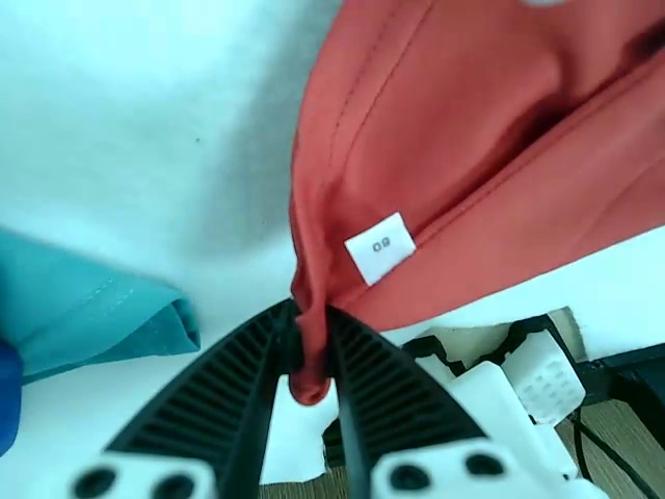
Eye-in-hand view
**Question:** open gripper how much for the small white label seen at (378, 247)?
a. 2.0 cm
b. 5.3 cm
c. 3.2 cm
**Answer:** a

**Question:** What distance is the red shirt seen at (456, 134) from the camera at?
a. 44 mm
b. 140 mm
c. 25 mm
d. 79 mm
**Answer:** b

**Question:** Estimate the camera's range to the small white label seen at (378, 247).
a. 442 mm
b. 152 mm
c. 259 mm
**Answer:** b

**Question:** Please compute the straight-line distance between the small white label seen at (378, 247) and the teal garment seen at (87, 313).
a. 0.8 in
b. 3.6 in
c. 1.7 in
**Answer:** b

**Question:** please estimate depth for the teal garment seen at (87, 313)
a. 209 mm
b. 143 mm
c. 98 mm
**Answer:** b

